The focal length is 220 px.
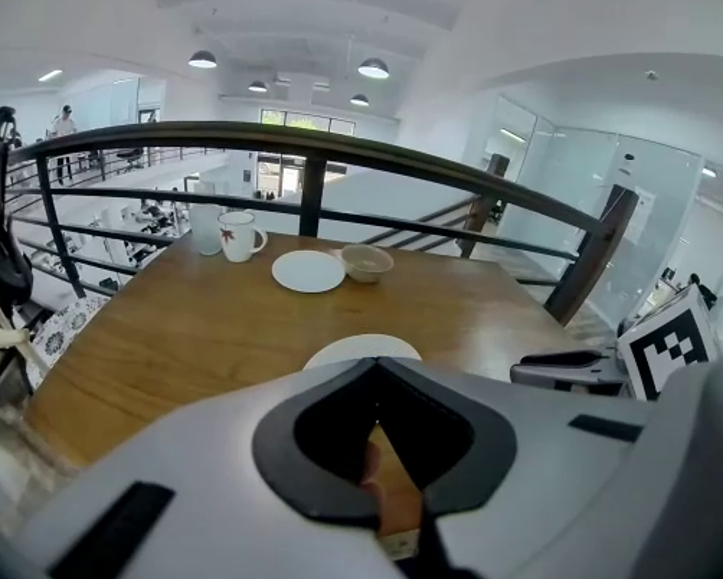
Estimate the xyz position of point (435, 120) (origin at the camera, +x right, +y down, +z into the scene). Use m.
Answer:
(1.258, -2.883, 2.936)

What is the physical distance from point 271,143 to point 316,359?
0.53 m

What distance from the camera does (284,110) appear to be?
12.157 ft

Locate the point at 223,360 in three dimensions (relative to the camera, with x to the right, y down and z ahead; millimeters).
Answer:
(-182, 98, 264)

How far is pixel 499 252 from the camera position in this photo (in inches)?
123.24

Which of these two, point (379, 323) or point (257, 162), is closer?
point (379, 323)

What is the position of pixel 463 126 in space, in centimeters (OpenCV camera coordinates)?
(145.9, -233.5, 241.7)

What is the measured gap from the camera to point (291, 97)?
11.529 ft

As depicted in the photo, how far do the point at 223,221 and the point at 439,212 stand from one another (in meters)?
2.22

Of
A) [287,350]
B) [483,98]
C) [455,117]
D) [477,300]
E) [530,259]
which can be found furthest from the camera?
[530,259]

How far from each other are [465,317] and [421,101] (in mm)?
4551

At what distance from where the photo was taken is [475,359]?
1.125ft

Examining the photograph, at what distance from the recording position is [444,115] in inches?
107.00

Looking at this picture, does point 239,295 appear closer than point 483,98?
Yes

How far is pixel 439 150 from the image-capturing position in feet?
9.87

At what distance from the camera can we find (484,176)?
575mm

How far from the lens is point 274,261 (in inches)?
18.20

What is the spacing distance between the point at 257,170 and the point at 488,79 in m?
4.35

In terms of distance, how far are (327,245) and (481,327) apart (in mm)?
418

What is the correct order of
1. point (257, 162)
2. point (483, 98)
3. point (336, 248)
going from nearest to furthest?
point (336, 248) → point (483, 98) → point (257, 162)

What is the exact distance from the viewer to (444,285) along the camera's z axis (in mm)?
516

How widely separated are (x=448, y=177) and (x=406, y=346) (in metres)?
0.52

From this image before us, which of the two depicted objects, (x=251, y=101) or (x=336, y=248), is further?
(x=251, y=101)
